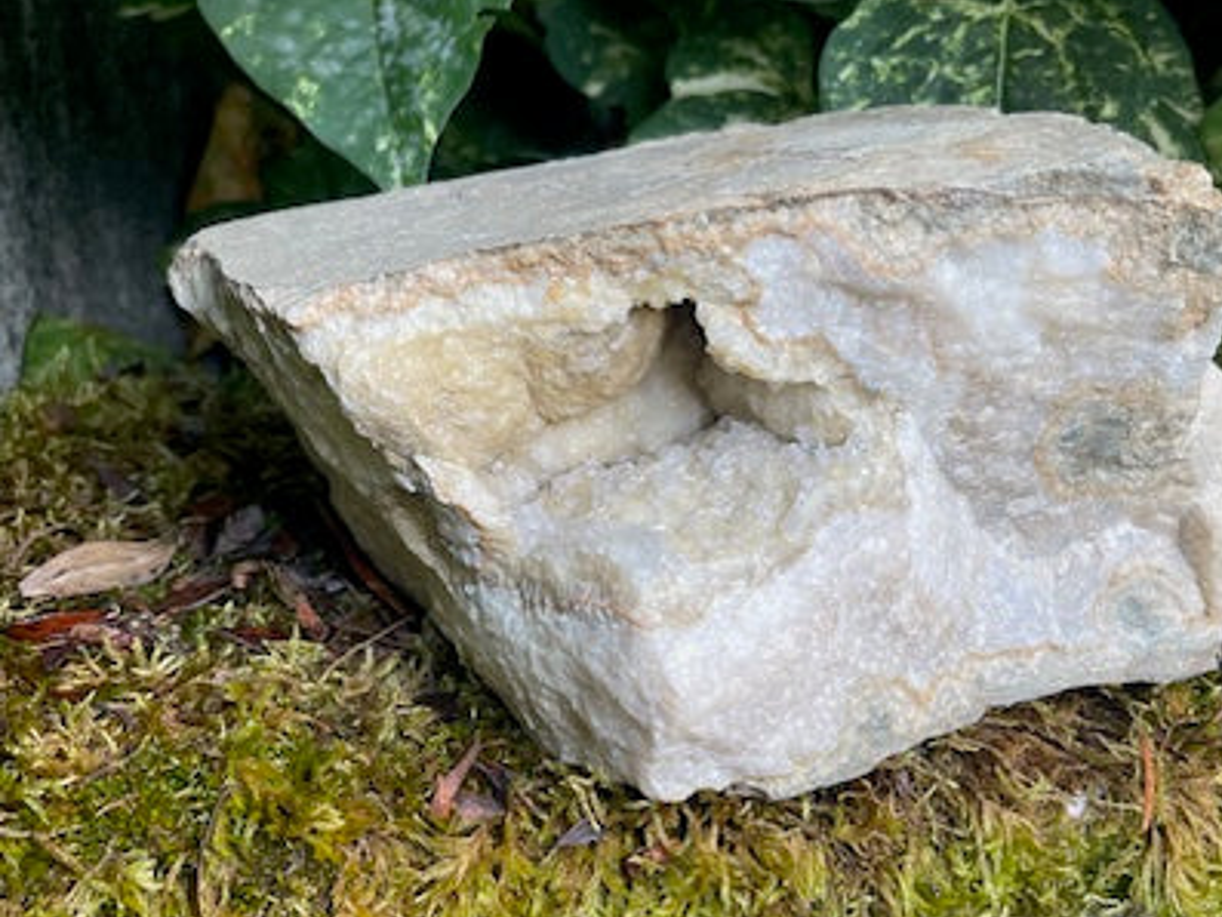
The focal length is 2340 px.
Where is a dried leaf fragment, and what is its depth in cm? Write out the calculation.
Position in the image: (96, 567)
Edges: (23, 586), (173, 552)
Apparent size = √((173 − 23)² + (586 − 552)²) = 154 px
True size ≈ 3.0 cm
Depth = focal length × true size / apparent size = 2340 × 3.0 / 154 = 45.6 cm
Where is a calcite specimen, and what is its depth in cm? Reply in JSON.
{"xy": [792, 432], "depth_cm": 40.7}
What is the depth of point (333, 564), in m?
0.46
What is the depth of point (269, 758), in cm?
40.8
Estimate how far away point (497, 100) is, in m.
0.59
